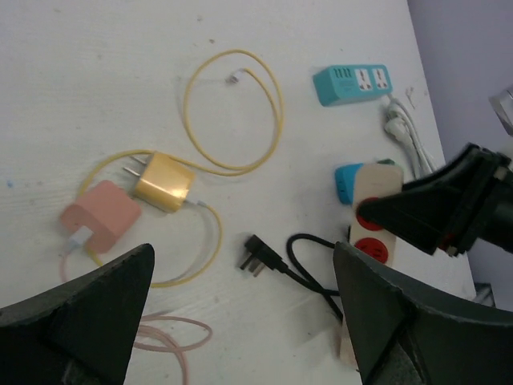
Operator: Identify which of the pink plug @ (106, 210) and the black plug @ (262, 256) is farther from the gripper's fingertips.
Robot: black plug
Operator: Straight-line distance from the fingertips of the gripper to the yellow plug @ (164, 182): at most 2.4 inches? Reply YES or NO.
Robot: NO
